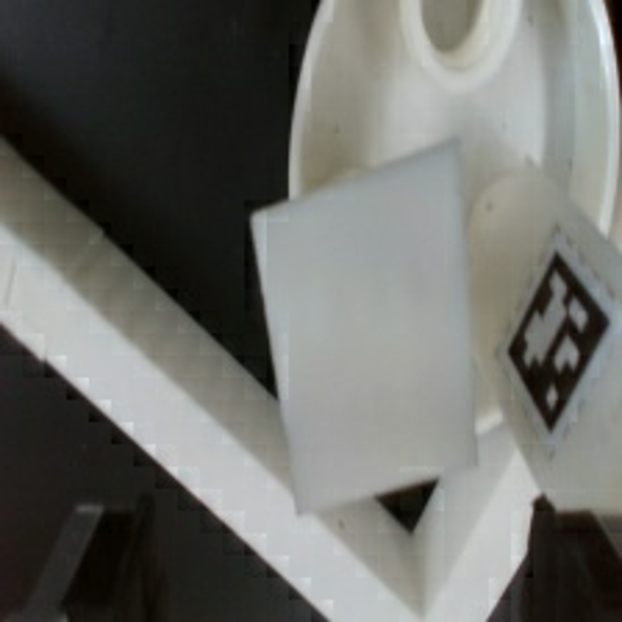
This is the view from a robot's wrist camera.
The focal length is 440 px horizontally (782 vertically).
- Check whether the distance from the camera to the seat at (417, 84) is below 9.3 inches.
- Yes.
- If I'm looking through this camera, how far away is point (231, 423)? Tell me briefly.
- 6.4 inches or so.
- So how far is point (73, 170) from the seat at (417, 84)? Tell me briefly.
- The distance is about 5.2 inches.
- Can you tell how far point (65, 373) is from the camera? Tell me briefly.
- The depth is 6.1 inches.
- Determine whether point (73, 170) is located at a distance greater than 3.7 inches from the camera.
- Yes.
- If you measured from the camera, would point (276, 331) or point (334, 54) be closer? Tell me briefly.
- That's point (276, 331).
